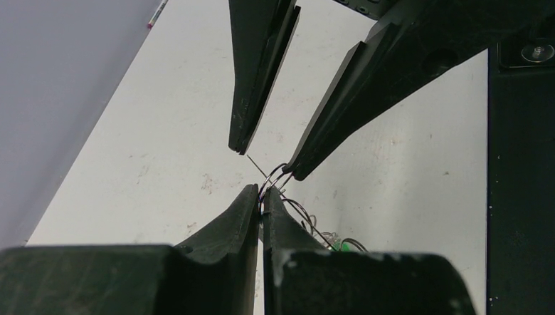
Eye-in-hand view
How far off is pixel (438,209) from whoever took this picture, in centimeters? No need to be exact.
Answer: 33 cm
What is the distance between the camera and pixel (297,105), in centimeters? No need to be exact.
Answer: 47 cm
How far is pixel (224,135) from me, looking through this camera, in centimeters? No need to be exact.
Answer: 50 cm
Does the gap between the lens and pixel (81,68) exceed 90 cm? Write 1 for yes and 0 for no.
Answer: 0
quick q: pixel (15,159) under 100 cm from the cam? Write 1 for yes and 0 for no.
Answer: 1
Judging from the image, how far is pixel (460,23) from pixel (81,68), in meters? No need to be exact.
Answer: 0.77 m
